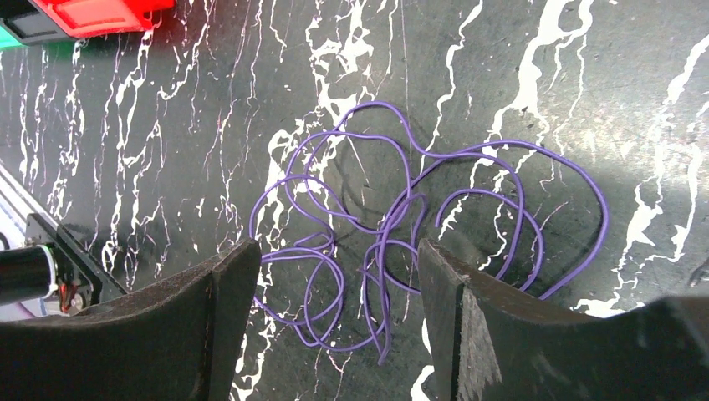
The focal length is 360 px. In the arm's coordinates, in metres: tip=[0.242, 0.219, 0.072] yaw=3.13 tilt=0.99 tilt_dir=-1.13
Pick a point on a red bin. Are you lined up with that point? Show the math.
Red bin: pixel (89, 18)
Spot straight below the gripper: (389, 236)
Error right in the image ≈ -0.258 m
Error up in the image ≈ 0.167 m
Image right, in the arm's axes = (cos(yaw), sin(yaw)) = (cos(3.13), sin(3.13)) = (-1.000, 0.012)
Image up, in the arm's axes = (-sin(yaw), cos(yaw)) = (-0.012, -1.000)
Move = error right × image right + error up × image up = -0.258 × (-1.000, 0.012) + 0.167 × (-0.012, -1.000) = (0.256, -0.170) m
New position = tip + move = (0.242, 0.219) + (0.256, -0.170) = (0.498, 0.049) m
Distance to move = √(0.256² + (-0.170)²) = 0.307 m
Lined up (within 0.02 m)? 0.307 ≥ 0.02, so no
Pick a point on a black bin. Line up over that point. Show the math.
Black bin: pixel (25, 22)
Spot straight below the gripper: (389, 236)
Error right in the image ≈ -0.383 m
Error up in the image ≈ 0.194 m
Image right, in the arm's axes = (cos(yaw), sin(yaw)) = (cos(3.13), sin(3.13)) = (-1.000, 0.012)
Image up, in the arm's axes = (-sin(yaw), cos(yaw)) = (-0.012, -1.000)
Move = error right × image right + error up × image up = -0.383 × (-1.000, 0.012) + 0.194 × (-0.012, -1.000) = (0.381, -0.199) m
New position = tip + move = (0.242, 0.219) + (0.381, -0.199) = (0.623, 0.020) m
Distance to move = √(0.381² + (-0.199)²) = 0.430 m
Lined up to begin with (within 0.02 m)? 0.430 ≥ 0.02, so no
